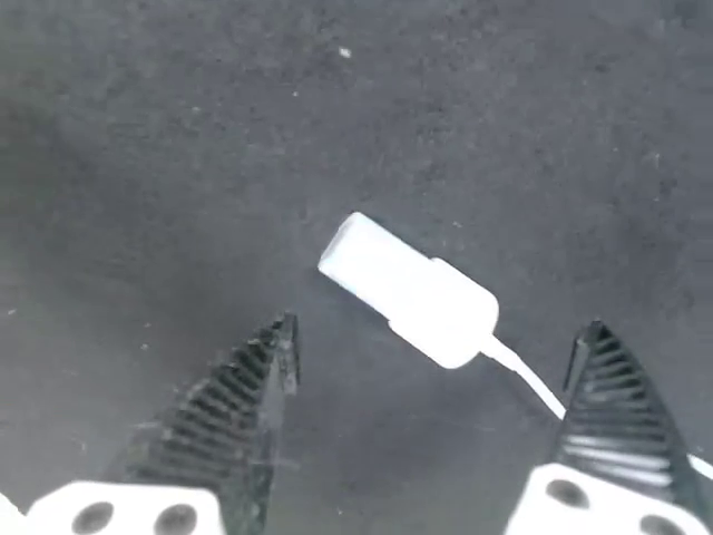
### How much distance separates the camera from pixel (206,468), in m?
~0.085 m

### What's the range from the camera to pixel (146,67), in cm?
~11.8 cm

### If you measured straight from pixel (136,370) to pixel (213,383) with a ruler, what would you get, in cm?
~7.0 cm

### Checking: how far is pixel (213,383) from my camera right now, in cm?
~10.2 cm

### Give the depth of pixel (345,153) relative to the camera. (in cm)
~12.9 cm

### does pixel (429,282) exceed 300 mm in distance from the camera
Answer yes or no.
No

